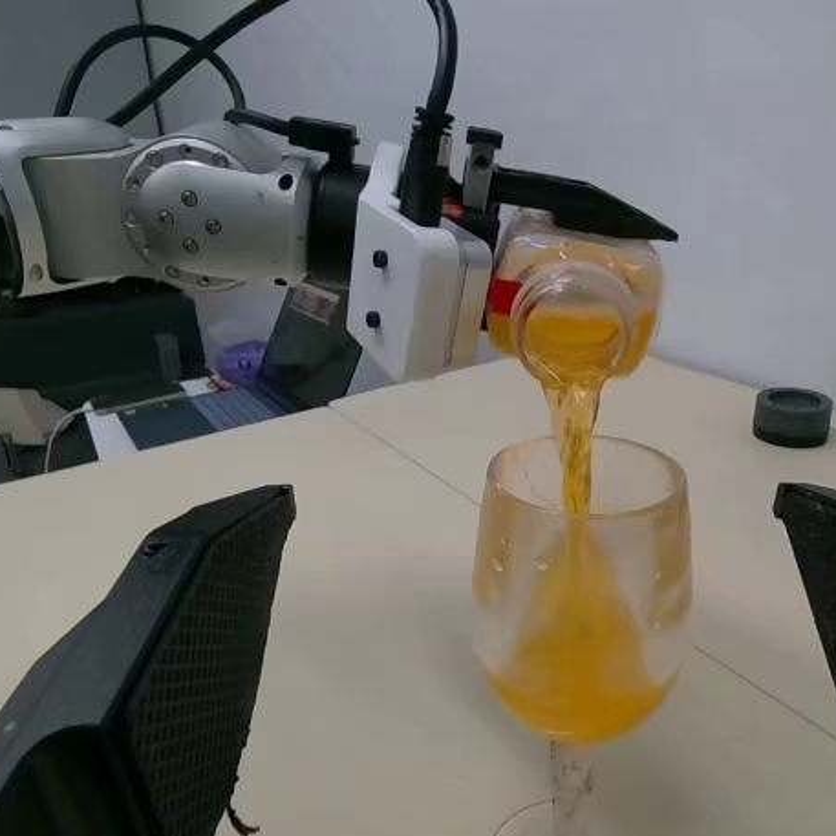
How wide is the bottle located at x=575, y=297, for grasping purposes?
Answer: 5.3 centimetres or so.
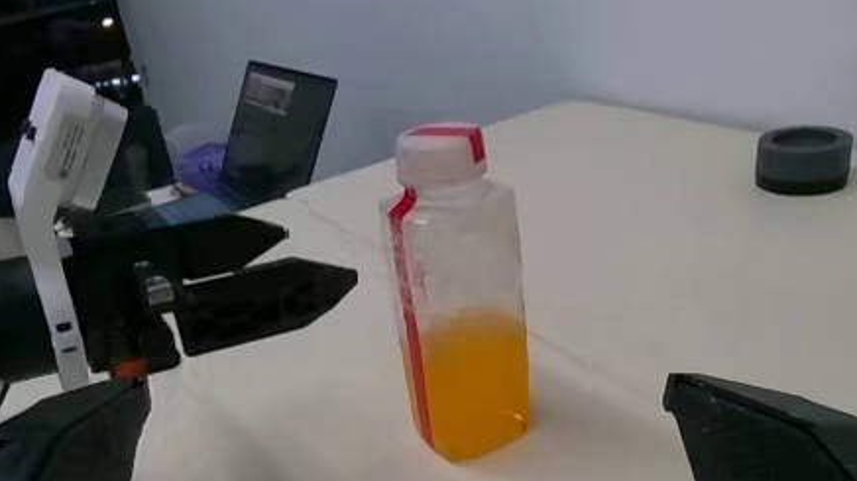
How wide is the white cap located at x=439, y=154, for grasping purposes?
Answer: 3.6 centimetres or so.
